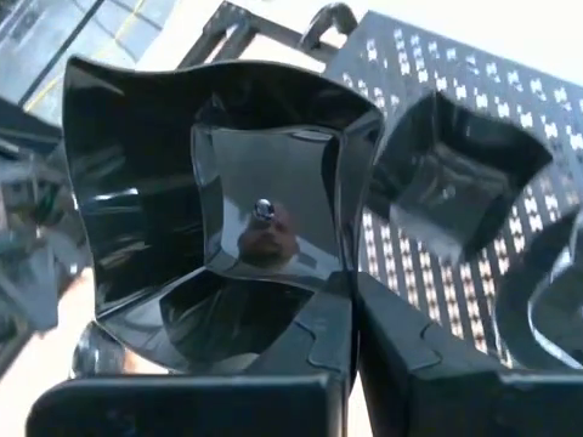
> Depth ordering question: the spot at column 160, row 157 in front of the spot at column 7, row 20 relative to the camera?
yes
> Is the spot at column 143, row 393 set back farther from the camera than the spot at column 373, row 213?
no
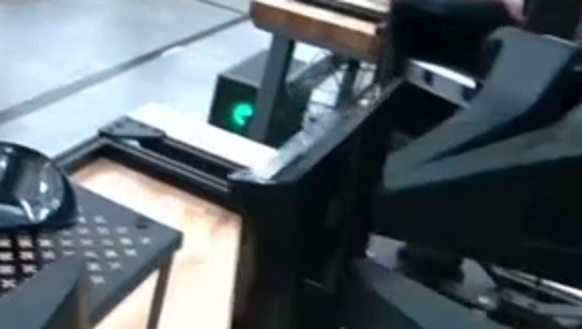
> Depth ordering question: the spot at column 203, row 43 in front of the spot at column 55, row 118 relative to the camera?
no
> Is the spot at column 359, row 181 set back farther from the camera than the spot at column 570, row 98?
no
